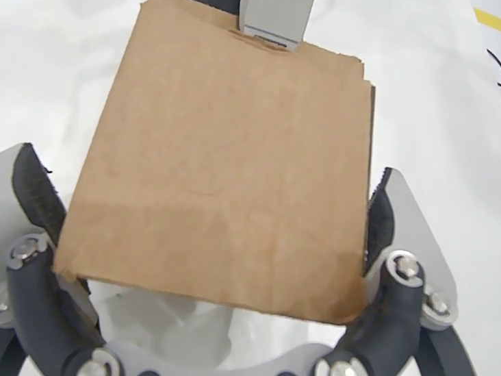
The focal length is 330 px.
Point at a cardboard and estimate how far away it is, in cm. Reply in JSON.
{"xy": [224, 182], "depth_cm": 9.0}
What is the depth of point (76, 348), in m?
0.06
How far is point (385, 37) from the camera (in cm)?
28.0
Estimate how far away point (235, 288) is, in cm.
8.3
